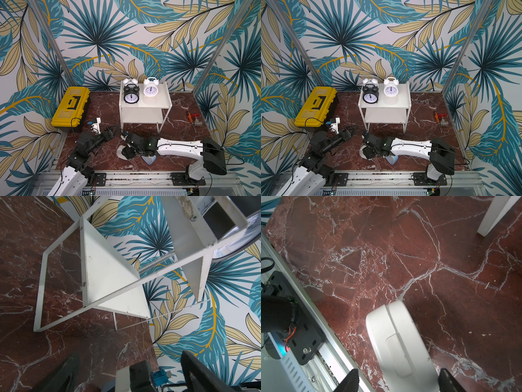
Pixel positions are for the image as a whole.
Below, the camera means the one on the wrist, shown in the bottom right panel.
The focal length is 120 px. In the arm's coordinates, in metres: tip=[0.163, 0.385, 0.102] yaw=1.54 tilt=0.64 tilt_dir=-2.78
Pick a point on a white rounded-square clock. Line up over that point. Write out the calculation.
White rounded-square clock: pixel (400, 341)
Spot straight below the gripper: (398, 375)
Offset right in the image ≈ 0.001 m
Offset up in the image ≈ 0.023 m
Image right, in the arm's axes = (cos(yaw), sin(yaw)) = (cos(1.54), sin(1.54)) = (0.031, 1.000)
Image up, in the arm's axes = (-sin(yaw), cos(yaw)) = (-1.000, 0.031)
Move = offset right × image right + offset up × image up = 0.001 × (0.031, 1.000) + 0.023 × (-1.000, 0.031) = (-0.023, 0.002) m
New position = tip + move = (0.163, 0.385) + (-0.023, 0.002) = (0.140, 0.387) m
Length of the move = √((-0.023)² + 0.002²) = 0.023 m
Lined up to begin with (within 0.02 m)? 0.023 ≥ 0.02, so no
